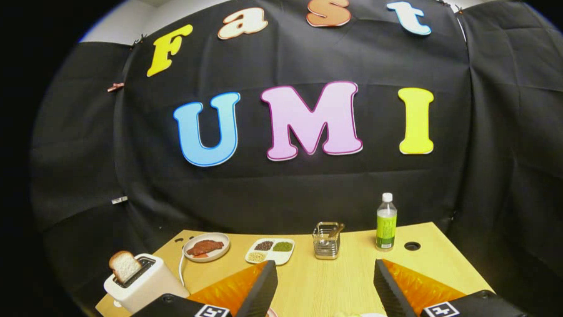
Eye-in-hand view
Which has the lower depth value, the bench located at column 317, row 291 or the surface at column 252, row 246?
bench located at column 317, row 291
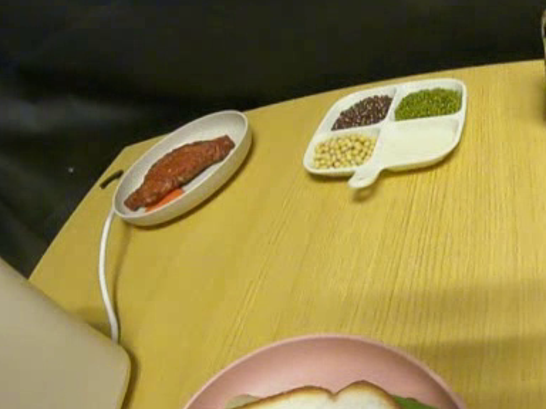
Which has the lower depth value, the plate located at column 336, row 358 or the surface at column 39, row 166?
plate located at column 336, row 358
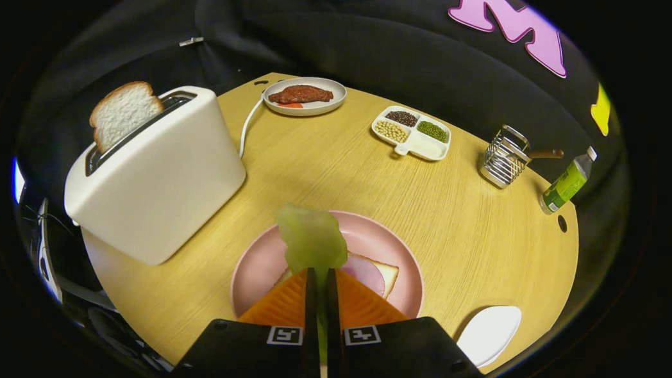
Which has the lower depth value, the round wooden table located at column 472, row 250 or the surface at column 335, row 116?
round wooden table located at column 472, row 250
